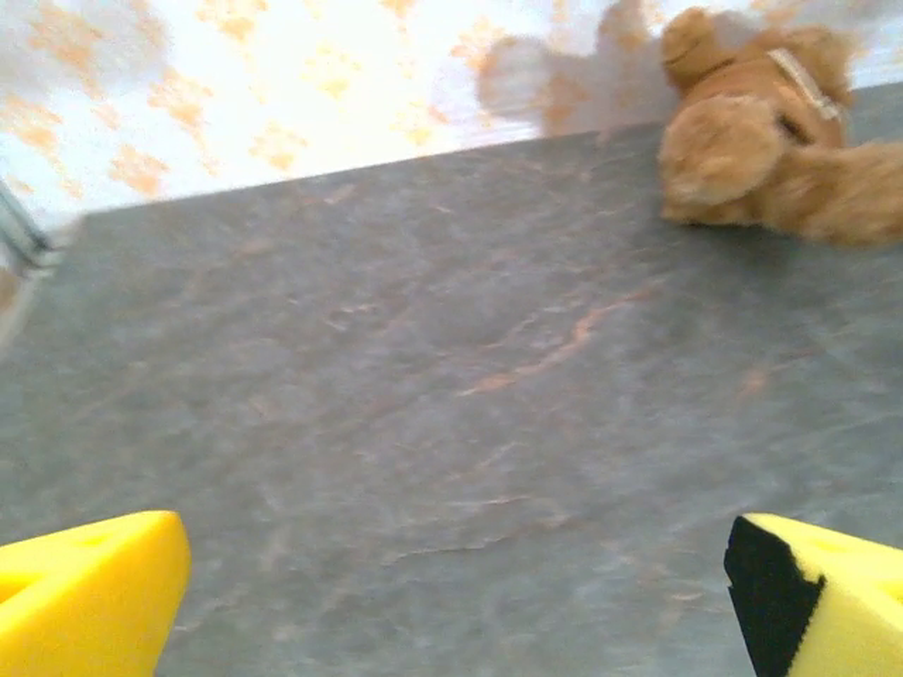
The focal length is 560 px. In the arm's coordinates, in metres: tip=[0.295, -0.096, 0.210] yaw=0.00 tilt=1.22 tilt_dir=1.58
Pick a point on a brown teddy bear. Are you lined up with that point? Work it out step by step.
Brown teddy bear: at (768, 134)
Going straight down, the gripper lands: below the picture
Gap right in the picture ~ 0.181 m
Gap up in the picture ~ 0.266 m
Picture right, in the arm's axes = (cos(yaw), sin(yaw)) = (cos(0.00), sin(0.00)) = (1.000, 0.000)
Picture up, in the arm's axes = (-sin(yaw), cos(yaw)) = (0.000, 1.000)
Move = gap right * picture right + gap up * picture up = 0.181 * (1.000, 0.000) + 0.266 * (0.000, 1.000) = (0.181, 0.266) m
Goal = tip + move = (0.295, -0.096) + (0.181, 0.266) = (0.476, 0.170) m
Distance to move = sqrt(0.181**2 + 0.266**2) = 0.322 m
Lined up (within 0.02 m)? 0.322 >= 0.02, so no
